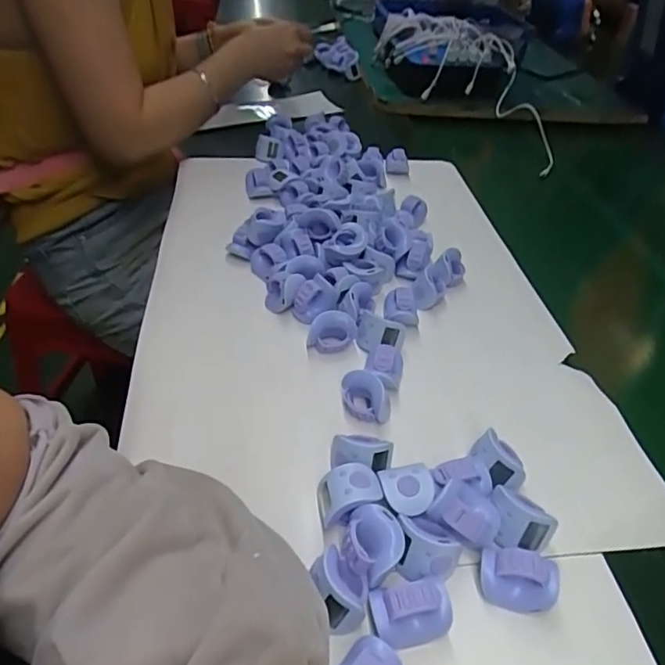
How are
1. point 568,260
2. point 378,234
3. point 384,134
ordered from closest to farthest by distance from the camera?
point 378,234 < point 384,134 < point 568,260

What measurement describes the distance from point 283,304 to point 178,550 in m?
0.253

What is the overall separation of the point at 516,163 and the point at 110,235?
0.729m

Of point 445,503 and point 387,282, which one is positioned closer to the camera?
point 445,503

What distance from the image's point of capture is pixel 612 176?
1061 millimetres

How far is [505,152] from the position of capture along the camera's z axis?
98.7 cm

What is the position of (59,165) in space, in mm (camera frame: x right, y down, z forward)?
(-348, -212, 688)

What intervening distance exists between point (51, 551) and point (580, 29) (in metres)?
1.524

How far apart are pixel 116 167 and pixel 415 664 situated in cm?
66.9

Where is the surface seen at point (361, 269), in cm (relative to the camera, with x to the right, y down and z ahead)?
(2.6, -5.7, 48.8)

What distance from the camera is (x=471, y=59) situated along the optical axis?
33.60 inches

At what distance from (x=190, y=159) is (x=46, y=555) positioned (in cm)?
57.6

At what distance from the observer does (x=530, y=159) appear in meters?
1.012

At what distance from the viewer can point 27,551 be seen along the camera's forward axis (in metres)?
0.247

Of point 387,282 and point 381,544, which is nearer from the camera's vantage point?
point 381,544

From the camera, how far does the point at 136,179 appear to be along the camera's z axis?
746 millimetres

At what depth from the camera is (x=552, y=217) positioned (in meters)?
1.151

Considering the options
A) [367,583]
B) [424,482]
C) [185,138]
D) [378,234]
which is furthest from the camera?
[185,138]

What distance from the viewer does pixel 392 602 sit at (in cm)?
27.9

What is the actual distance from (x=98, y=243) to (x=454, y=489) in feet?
2.064

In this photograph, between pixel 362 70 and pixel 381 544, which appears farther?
pixel 362 70

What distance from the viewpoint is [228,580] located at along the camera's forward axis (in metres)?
0.235

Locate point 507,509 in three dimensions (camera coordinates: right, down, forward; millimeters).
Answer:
(104, 105, 322)
